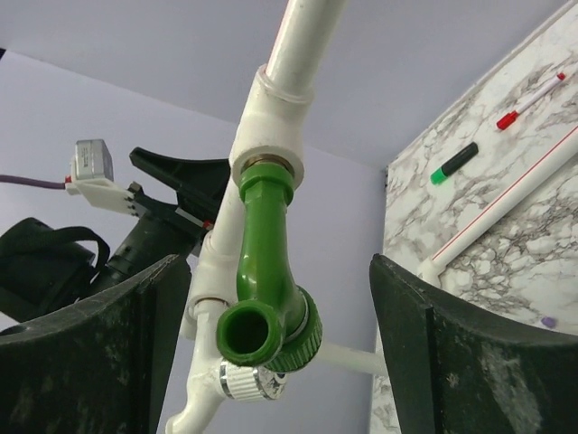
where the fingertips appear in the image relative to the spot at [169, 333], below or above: Above.
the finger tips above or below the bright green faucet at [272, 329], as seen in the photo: Above.
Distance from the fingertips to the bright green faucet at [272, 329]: 4.3 cm.
